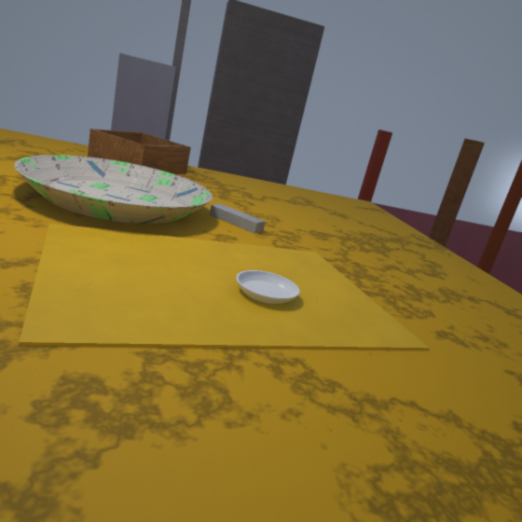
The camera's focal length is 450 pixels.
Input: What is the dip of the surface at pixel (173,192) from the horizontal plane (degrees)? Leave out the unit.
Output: 40
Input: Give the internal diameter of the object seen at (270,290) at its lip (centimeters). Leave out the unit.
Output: 6.5
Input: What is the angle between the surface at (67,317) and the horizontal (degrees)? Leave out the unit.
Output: 0
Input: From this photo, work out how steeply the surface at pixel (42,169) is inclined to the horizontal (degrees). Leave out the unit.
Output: 43
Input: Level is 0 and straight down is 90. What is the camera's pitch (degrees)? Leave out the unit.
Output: 19
